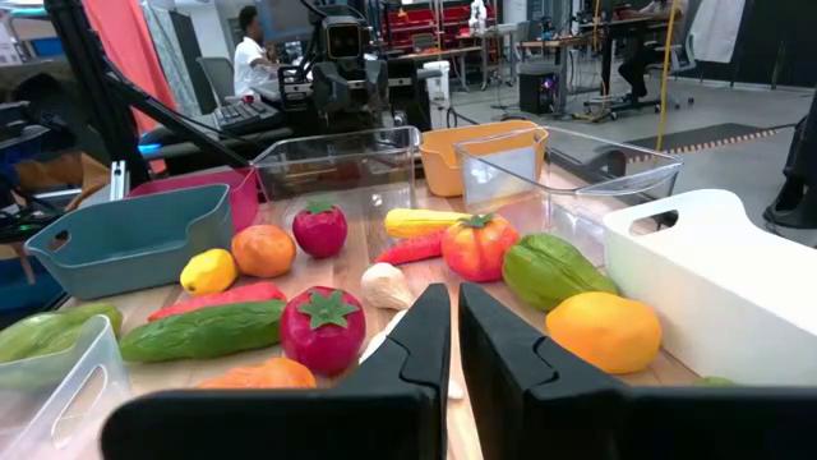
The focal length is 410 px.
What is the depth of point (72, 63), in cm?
62.0
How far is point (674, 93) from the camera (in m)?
4.735
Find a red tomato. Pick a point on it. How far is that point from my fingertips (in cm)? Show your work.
Where the fingertips would meet: at (454, 304), depth ≈ 10.9 cm
Red tomato: at (323, 329), depth ≈ 30.2 cm
Forward = object depth - fingertip depth = 30.2 - 10.9 = 19.3 cm
Right of the fingertips ≈ -7.7 cm
Down from the fingertips ≈ 5.1 cm
Straight-line distance = √(forward² + right² + down²) = √(19.3² + (-7.7)² + 5.1²) = 21.4 cm
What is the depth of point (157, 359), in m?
0.356
